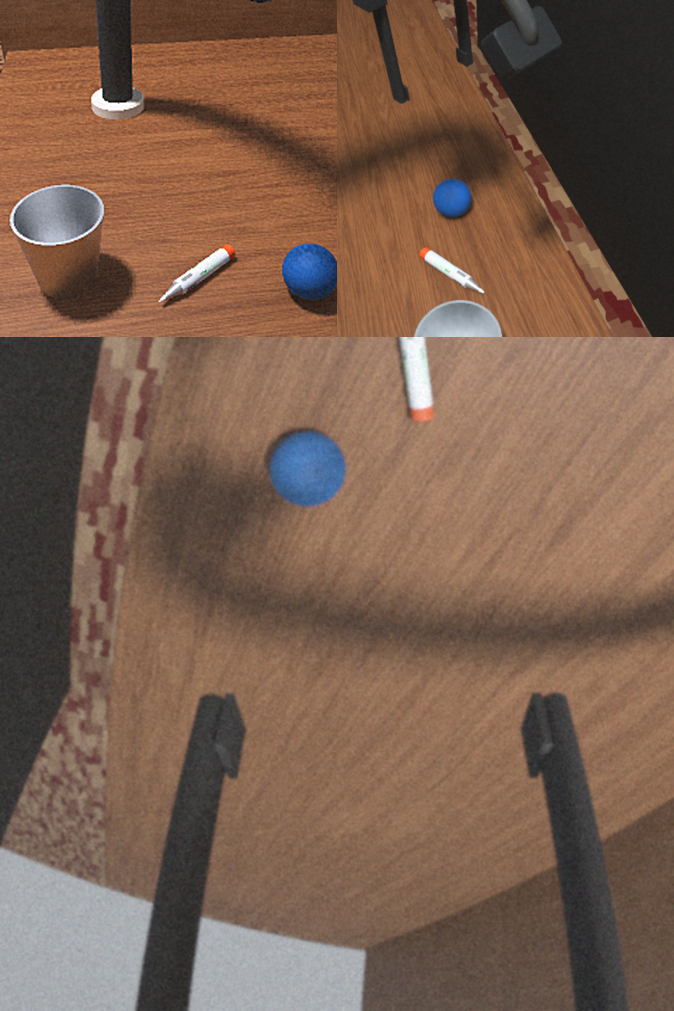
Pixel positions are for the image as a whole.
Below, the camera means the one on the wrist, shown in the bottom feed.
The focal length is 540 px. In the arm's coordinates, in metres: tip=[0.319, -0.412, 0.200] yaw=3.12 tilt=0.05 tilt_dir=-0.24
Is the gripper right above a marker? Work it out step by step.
Marker: at (414, 355)
Going straight down, the gripper lands at: (402, 356)
Error right in the picture ≈ 0.008 m
Error up in the picture ≈ 0.002 m
Picture right, in the arm's axes = (cos(yaw), sin(yaw)) = (cos(3.12), sin(3.12)) = (-1.000, 0.022)
Picture up, in the arm's axes = (-sin(yaw), cos(yaw)) = (-0.022, -1.000)
Move = error right * picture right + error up * picture up = 0.008 * (-1.000, 0.022) + 0.002 * (-0.022, -1.000) = (-0.008, -0.002) m
New position = tip + move = (0.319, -0.412) + (-0.008, -0.002) = (0.311, -0.414) m
Length of the move = sqrt((-0.008)^2 + (-0.002)^2) = 0.008 m
Lined up (within 0.02 m)? 0.008 < 0.02, so yes
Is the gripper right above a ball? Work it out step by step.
Ball: at (308, 469)
Going straight down, the gripper lands at: (402, 356)
Error right in the picture ≈ -0.064 m
Error up in the picture ≈ -0.069 m
Picture right, in the arm's axes = (cos(yaw), sin(yaw)) = (cos(3.12), sin(3.12)) = (-1.000, 0.022)
Picture up, in the arm's axes = (-sin(yaw), cos(yaw)) = (-0.022, -1.000)
Move = error right * picture right + error up * picture up = -0.064 * (-1.000, 0.022) + (-0.069) * (-0.022, -1.000) = (0.066, 0.068) m
New position = tip + move = (0.319, -0.412) + (0.066, 0.068) = (0.385, -0.344) m
Length of the move = sqrt(0.066^2 + 0.068^2) = 0.095 m
Lined up (within 0.02 m)? 0.095 >= 0.02, so no
